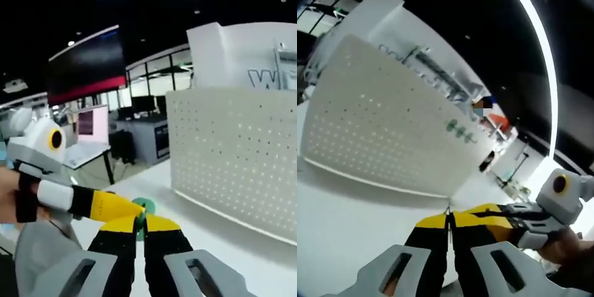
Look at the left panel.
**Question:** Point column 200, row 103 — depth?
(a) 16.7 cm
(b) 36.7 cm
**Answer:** b

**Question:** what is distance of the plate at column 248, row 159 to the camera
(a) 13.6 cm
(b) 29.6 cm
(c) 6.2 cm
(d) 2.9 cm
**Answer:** b

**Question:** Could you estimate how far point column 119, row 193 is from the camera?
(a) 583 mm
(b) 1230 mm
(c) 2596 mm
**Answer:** a

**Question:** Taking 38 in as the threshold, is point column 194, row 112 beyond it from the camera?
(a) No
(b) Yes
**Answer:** a

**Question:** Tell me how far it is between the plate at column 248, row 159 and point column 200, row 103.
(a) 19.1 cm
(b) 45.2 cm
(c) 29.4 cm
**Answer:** a

